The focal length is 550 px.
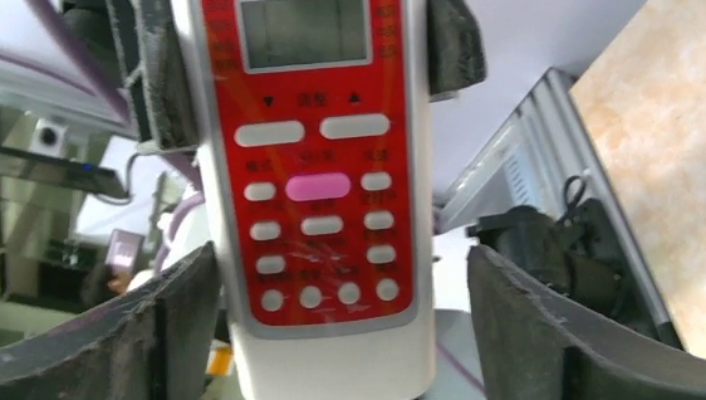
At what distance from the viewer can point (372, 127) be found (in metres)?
0.12

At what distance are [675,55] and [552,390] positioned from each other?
1.742ft

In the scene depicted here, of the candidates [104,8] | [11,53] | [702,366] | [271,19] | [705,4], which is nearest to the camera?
[702,366]

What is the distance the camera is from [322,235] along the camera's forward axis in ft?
0.42

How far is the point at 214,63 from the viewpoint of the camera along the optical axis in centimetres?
11.3

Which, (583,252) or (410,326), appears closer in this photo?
(410,326)

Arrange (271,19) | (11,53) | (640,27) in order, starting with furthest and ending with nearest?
1. (11,53)
2. (640,27)
3. (271,19)

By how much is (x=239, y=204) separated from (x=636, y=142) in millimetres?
513

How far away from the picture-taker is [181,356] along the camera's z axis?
4.54 inches

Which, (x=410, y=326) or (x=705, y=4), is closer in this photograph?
(x=410, y=326)

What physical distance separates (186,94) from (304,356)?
0.233 ft

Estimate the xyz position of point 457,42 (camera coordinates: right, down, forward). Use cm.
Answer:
(2.1, -3.2, 10.9)

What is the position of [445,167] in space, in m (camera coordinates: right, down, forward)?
(0.143, -0.050, 0.837)

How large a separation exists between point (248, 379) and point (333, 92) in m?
0.08

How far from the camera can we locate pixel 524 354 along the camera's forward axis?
102 mm

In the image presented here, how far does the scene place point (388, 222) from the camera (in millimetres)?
127

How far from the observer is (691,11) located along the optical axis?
504mm

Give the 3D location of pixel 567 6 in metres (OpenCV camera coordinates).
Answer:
(0.252, -0.226, 0.624)

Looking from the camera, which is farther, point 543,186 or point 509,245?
point 543,186

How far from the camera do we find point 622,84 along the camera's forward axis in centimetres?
56.9

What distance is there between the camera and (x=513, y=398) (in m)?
0.11

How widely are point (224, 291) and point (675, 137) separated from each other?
49.0 centimetres

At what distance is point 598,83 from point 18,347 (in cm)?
63.4
